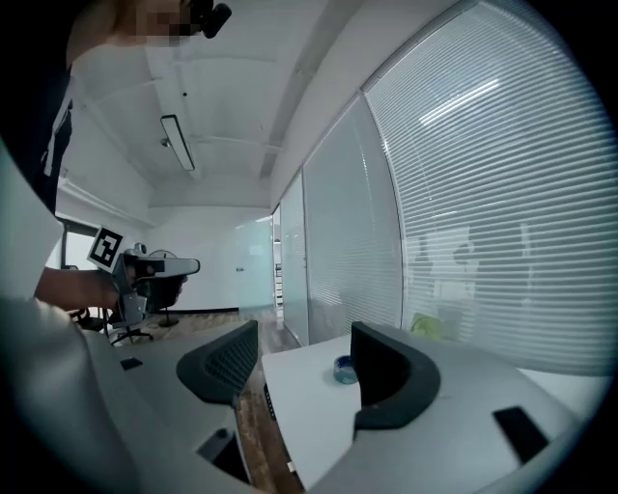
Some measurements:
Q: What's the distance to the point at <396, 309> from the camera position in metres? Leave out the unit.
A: 0.612
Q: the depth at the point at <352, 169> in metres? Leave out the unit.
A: 0.866
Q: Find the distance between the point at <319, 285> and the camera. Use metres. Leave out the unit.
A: 1.280
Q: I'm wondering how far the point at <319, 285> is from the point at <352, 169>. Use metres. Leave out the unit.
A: 0.966
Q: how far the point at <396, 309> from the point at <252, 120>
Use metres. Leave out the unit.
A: 2.710
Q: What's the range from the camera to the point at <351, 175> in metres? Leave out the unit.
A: 0.886
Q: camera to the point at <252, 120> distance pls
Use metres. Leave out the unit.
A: 1.648
